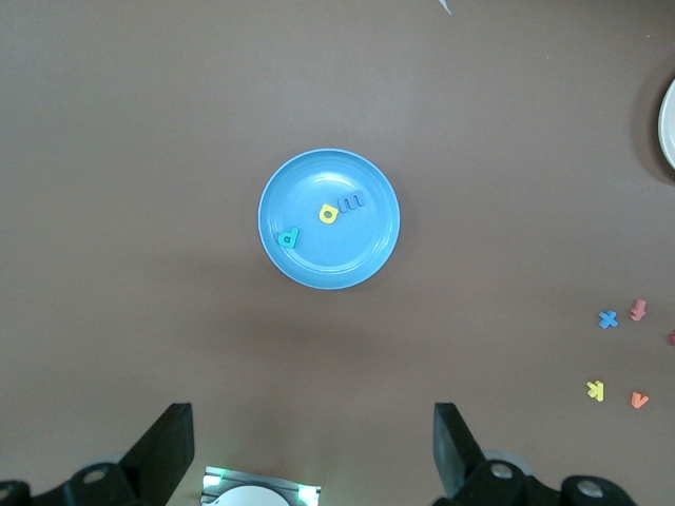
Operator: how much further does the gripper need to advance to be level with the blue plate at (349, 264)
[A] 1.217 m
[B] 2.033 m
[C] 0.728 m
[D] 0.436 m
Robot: [D] 0.436 m
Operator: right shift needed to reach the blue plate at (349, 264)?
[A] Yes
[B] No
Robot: [A] Yes
